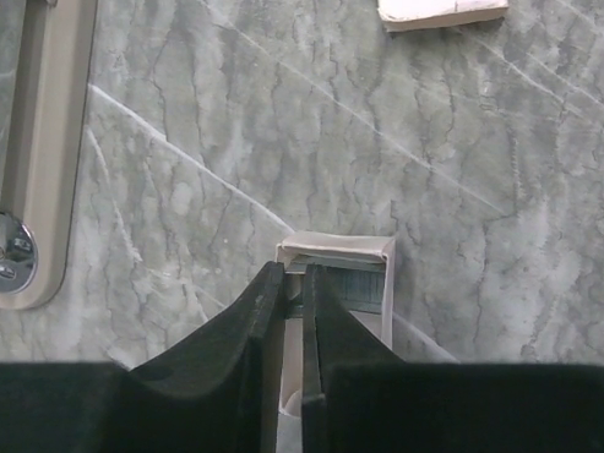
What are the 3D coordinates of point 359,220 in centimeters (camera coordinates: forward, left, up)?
(15.6, -1.7, 0.2)

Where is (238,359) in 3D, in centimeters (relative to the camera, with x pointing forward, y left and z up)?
(8.1, 1.0, -2.0)

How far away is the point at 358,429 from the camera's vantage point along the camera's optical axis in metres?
0.031

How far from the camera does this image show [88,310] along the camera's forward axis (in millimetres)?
185

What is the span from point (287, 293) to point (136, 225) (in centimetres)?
6.0

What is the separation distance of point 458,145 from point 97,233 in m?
0.119

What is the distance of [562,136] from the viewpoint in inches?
5.42

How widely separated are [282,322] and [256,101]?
67mm

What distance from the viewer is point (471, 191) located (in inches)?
5.76

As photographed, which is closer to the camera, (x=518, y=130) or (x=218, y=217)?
(x=518, y=130)

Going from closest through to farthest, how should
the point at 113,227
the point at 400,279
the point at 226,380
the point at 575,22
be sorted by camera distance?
the point at 226,380
the point at 575,22
the point at 400,279
the point at 113,227

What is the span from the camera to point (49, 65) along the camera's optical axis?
0.537ft

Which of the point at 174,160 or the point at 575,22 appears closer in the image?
the point at 575,22

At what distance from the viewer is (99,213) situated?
17.7 cm

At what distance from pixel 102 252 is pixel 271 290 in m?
0.085

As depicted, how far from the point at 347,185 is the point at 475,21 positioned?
0.181 feet

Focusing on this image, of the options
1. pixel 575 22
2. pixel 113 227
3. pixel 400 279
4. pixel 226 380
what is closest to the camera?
pixel 226 380

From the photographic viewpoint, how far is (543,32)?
13.4 centimetres

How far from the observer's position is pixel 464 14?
0.123m

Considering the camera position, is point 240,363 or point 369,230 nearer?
point 240,363

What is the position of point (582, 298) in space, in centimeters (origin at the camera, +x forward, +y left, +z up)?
(14.4, -7.7, -2.0)

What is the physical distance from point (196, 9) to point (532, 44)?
0.095 m

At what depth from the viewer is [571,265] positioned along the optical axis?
0.143m
